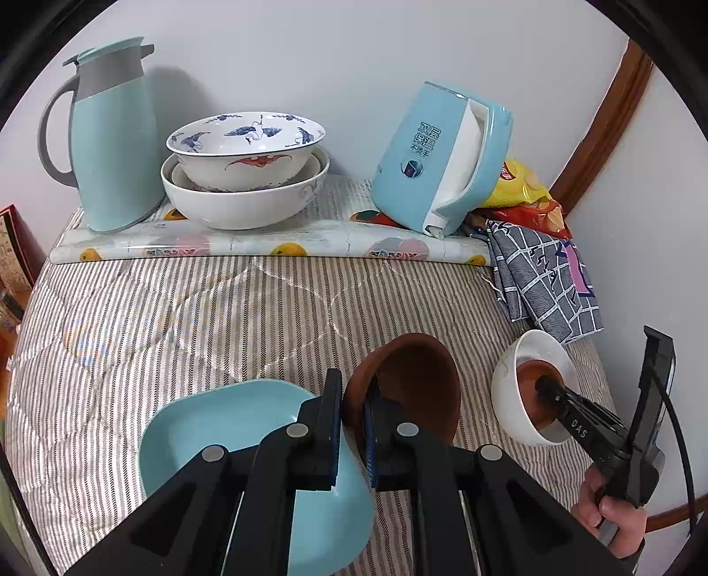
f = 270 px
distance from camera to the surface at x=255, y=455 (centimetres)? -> 6.6 cm
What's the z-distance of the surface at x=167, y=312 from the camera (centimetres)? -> 21.5 cm
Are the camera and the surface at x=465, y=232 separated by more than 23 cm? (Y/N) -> Y
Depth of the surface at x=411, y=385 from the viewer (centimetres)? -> 14.2 cm
